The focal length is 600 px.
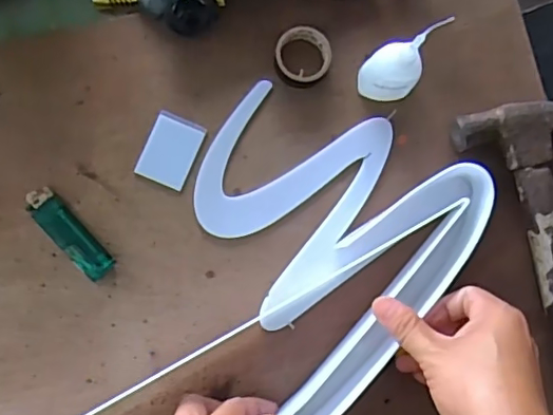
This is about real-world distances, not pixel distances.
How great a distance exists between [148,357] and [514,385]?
10.20 inches

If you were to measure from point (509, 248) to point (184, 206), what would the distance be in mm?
266

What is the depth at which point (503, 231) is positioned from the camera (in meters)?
0.49

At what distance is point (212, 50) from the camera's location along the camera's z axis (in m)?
0.48

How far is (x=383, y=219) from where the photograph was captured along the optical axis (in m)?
0.47

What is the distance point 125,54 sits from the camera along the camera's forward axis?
0.47 metres

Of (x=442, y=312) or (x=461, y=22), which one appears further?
(x=461, y=22)

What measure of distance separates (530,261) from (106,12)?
15.77 inches

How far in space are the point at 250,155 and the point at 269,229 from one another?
61mm

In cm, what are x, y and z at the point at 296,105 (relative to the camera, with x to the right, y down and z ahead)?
(1.6, -8.3, 48.3)

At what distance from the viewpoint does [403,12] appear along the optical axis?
0.50 meters

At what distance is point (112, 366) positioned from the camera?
451 mm

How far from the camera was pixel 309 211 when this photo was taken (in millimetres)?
478

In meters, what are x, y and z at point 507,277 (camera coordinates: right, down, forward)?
(0.190, 0.057, 0.488)

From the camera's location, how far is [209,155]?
1.547 feet

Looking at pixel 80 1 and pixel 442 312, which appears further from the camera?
pixel 80 1

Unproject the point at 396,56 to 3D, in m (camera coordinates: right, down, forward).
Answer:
(0.085, -0.107, 0.423)

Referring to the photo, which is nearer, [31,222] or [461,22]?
[31,222]

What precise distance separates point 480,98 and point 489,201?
0.328 feet

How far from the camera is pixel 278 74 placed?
482 millimetres

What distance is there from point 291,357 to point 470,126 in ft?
0.75
